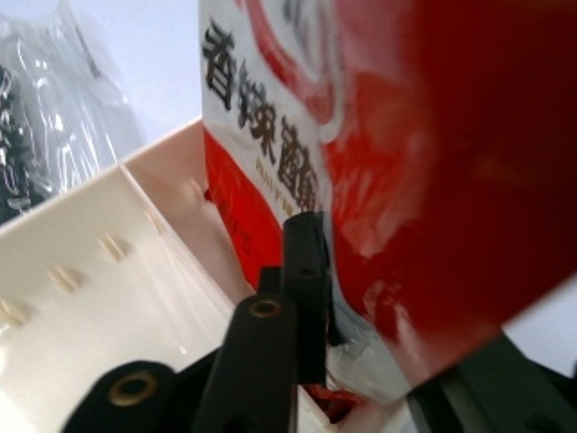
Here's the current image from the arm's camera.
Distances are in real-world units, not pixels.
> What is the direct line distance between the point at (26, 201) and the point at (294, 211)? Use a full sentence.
In the real scene, the point at (26, 201) and the point at (294, 211) are separated by 17.3 cm, point to point.
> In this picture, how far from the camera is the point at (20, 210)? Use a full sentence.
Measured from the camera, the point at (20, 210) is 20.4 cm away.
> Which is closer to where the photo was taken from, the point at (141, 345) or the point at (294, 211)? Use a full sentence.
Measured from the camera, the closer of the point at (141, 345) and the point at (294, 211) is the point at (294, 211).
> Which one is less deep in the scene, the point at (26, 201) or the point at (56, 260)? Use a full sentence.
Weighing the point at (26, 201) against the point at (56, 260) for camera distance, the nearer is the point at (56, 260).
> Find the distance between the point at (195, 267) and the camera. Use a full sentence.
In this image, the depth of the point at (195, 267) is roughly 19.9 cm.
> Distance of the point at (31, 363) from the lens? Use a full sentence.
From the viewpoint of this photo, the point at (31, 363) is 17.8 cm away.
